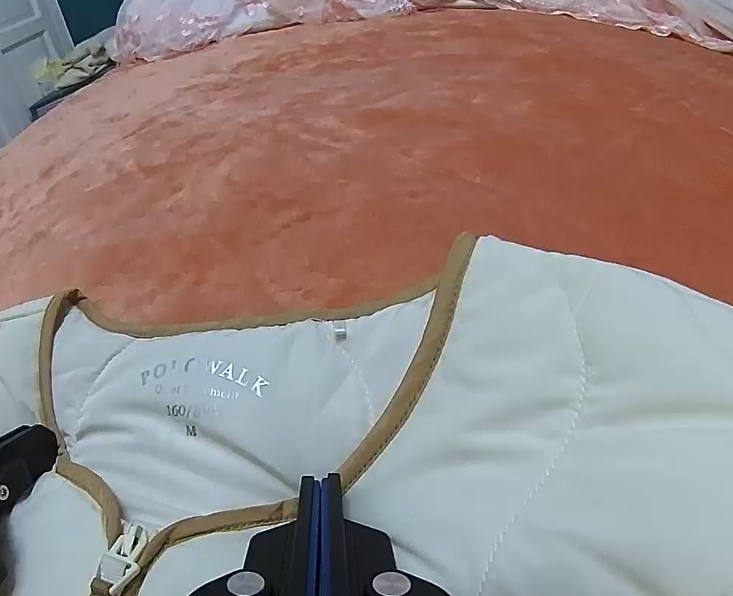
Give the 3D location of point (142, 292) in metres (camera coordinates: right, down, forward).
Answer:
(-0.092, -0.005, 0.178)

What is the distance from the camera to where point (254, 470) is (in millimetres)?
111

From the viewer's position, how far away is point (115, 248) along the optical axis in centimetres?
21.2

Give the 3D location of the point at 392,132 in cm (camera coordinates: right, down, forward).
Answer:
(1.6, -9.8, 26.3)

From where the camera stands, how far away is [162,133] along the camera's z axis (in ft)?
1.137

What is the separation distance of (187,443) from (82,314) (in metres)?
0.093

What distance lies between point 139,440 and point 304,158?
17.9 cm

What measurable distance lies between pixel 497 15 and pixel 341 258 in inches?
27.93

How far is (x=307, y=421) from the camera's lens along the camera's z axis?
11.8 centimetres

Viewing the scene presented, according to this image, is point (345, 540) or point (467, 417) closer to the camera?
point (345, 540)

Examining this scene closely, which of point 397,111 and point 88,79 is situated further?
point 88,79

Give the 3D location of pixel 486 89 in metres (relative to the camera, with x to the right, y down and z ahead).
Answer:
(0.090, -0.158, 0.317)

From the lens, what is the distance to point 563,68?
14.48 inches

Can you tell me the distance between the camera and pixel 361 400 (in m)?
0.121

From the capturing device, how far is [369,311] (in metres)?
0.149

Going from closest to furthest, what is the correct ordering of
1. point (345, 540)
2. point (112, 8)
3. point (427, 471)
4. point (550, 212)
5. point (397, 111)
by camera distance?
point (345, 540), point (427, 471), point (550, 212), point (397, 111), point (112, 8)

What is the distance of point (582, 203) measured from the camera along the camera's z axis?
189mm

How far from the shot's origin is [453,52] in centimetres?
43.3

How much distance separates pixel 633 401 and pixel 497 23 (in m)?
0.659

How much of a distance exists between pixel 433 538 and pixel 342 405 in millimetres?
43

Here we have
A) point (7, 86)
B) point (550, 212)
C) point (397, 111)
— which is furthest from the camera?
point (7, 86)

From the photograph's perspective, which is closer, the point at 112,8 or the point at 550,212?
the point at 550,212

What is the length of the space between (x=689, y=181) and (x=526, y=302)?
0.565 feet
